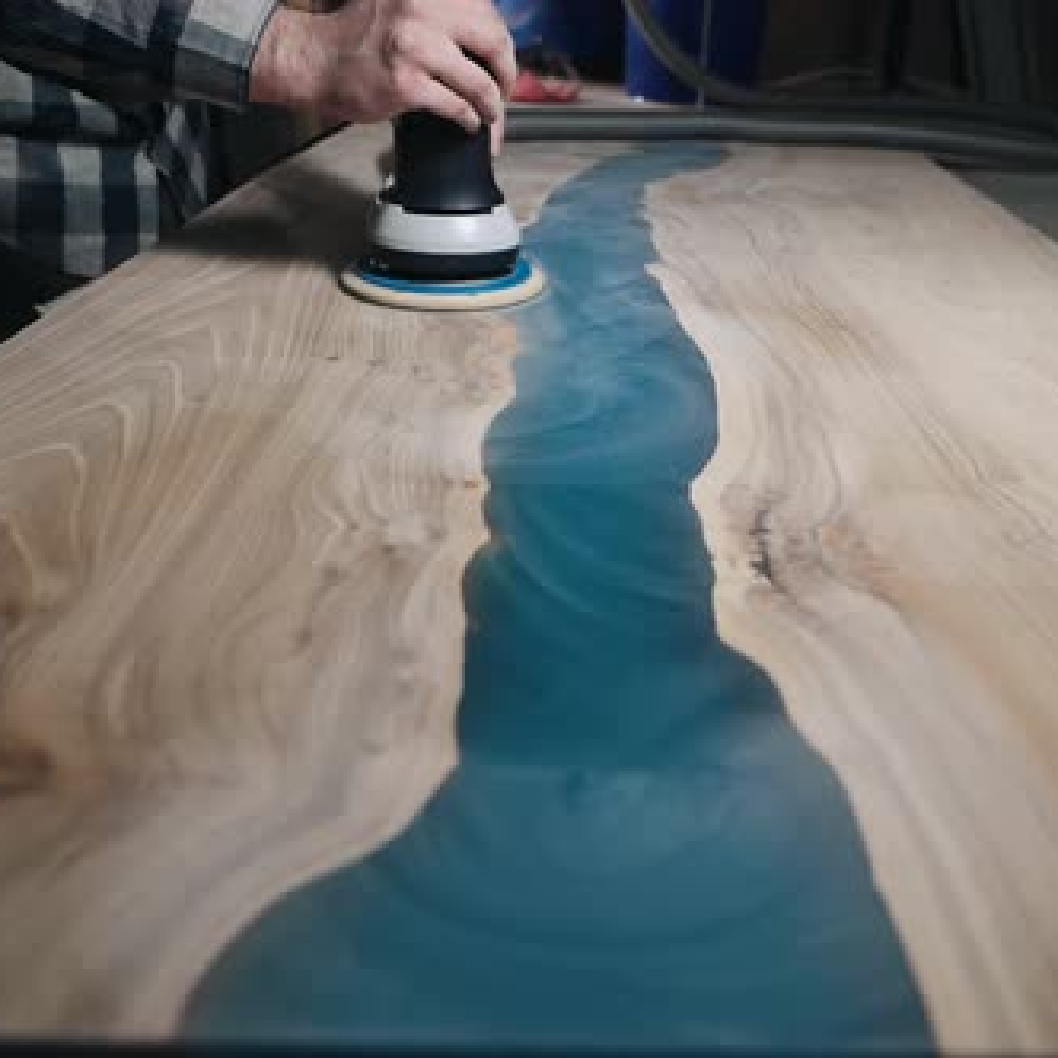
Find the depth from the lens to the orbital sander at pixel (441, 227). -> 98.9 centimetres.
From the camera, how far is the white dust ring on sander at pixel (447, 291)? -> 99.6 centimetres.
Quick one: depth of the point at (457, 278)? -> 100.8 centimetres.
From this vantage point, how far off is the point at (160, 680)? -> 57.4 centimetres.
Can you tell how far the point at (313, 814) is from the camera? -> 51.9 centimetres.
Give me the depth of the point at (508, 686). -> 58.3 centimetres.
